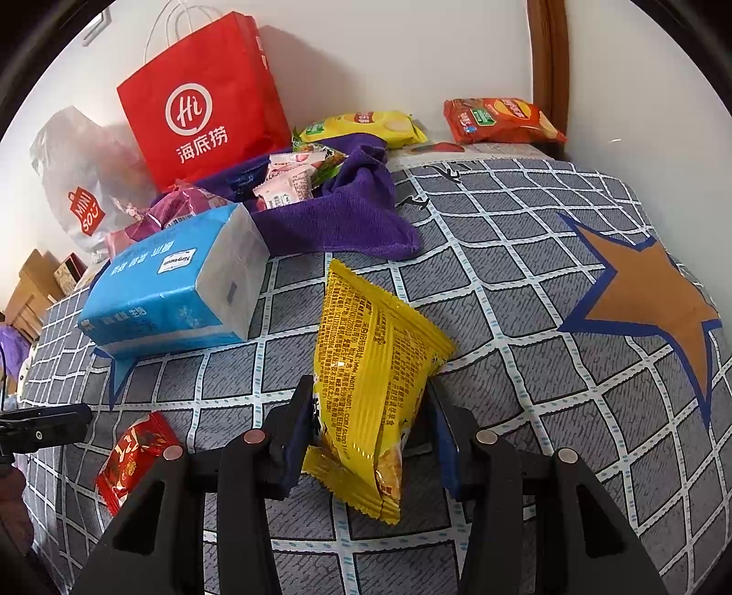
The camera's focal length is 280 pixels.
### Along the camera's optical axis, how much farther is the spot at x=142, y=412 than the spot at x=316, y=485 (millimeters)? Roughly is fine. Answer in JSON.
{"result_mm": 35}

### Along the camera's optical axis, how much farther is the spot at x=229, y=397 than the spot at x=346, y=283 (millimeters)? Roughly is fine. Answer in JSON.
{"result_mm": 34}

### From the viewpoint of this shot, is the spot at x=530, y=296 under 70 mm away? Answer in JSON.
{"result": false}

